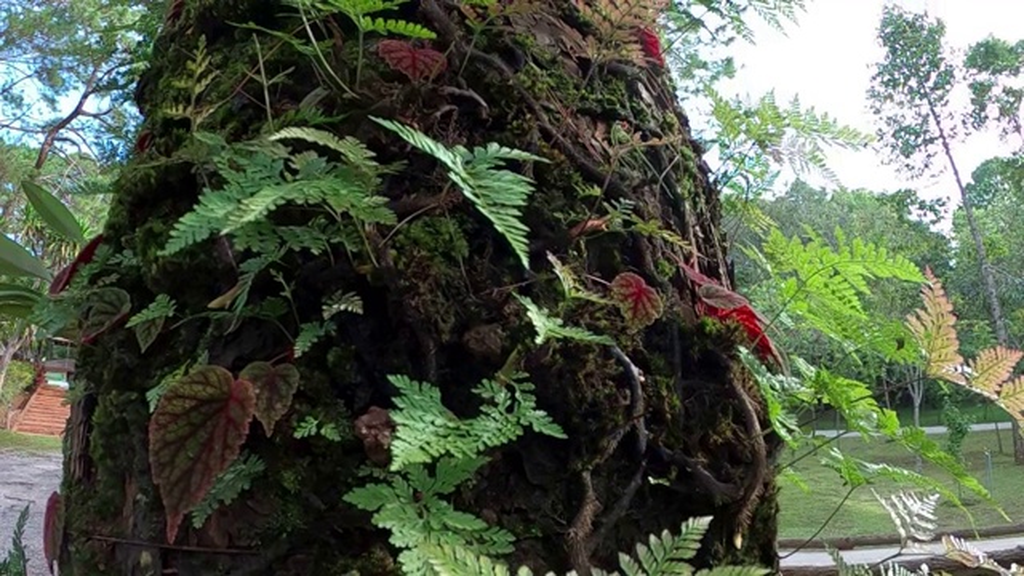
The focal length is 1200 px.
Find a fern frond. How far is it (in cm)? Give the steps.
Position in the image: (482, 181)
Edge pixels: (373, 119), (528, 229)
Size in pixels = sqrt((528 - 373)^2 + (229 - 119)^2) = 190 px
Physical size: about 15.9 cm
Distance = focal length * physical size / size in pixels = 1200 * 15.9 / 190 = 100.4 cm
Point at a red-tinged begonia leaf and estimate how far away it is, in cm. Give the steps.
Position in the image: (197, 437)
Edge pixels: (167, 540), (223, 368)
Size in pixels = sqrt((223 - 167)^2 + (540 - 368)^2) = 181 px
Physical size: about 14.4 cm
Distance = focal length * physical size / size in pixels = 1200 * 14.4 / 181 = 95.5 cm
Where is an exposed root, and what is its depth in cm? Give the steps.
Position in the image: (756, 466)
Edge pixels: (738, 381), (741, 546)
Size in pixels = sqrt((741 - 738)^2 + (546 - 381)^2) = 165 px
Physical size: about 15.8 cm
Distance = focal length * physical size / size in pixels = 1200 * 15.8 / 165 = 114.9 cm
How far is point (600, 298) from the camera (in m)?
1.096
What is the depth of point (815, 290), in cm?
137.0
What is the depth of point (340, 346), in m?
1.042
